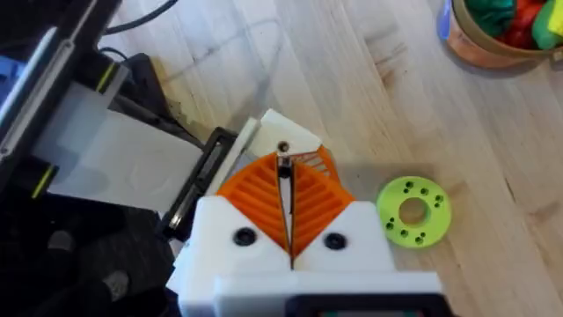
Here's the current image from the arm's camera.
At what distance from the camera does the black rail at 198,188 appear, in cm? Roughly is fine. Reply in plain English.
In this image, the depth of the black rail at 198,188 is roughly 25 cm.
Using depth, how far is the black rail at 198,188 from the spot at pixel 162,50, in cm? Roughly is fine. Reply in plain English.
Straight-line distance, the black rail at 198,188 to the spot at pixel 162,50: 30 cm.
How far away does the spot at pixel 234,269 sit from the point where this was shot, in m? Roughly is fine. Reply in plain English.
The spot at pixel 234,269 appears at a camera distance of 0.12 m.
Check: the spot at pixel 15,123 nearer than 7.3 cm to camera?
No.
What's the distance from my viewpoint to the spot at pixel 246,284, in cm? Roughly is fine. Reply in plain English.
The z-distance from the camera to the spot at pixel 246,284 is 11 cm.
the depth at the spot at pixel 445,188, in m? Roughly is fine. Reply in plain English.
From the lens, the spot at pixel 445,188 is about 0.41 m away.
